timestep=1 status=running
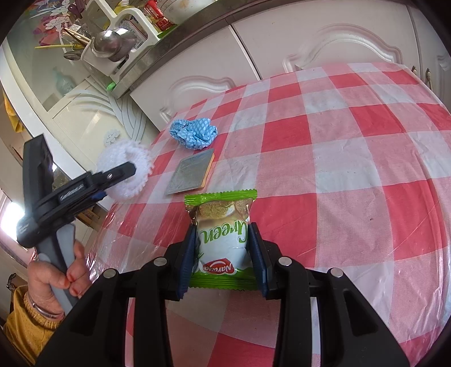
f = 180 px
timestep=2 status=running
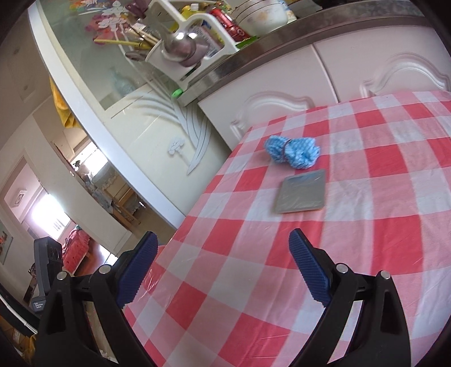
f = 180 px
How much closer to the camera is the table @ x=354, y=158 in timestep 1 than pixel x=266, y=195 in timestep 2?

12.9cm.

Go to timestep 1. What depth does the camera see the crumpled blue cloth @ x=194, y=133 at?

23.3cm.

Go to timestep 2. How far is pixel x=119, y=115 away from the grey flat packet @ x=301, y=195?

53.9cm.

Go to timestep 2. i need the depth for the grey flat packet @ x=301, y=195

19.6cm.

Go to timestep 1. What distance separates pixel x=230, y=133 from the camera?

23.9cm.

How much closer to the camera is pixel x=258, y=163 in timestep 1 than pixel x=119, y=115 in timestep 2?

27.1cm.

